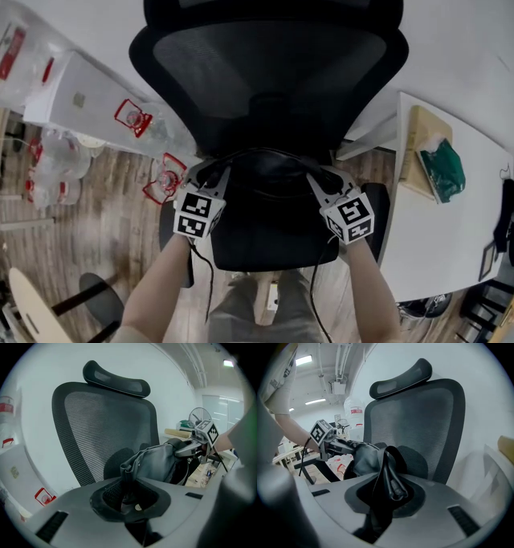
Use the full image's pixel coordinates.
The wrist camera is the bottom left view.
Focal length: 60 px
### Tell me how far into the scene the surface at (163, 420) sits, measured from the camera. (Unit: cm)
around 56.8 centimetres

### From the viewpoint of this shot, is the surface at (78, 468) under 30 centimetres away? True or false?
true

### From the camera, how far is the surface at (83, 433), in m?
around 0.165 metres

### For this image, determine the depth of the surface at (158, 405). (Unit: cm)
around 49.2 centimetres

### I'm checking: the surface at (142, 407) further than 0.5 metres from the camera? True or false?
false

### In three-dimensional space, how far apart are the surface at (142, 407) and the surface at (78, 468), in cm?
around 42.4 centimetres

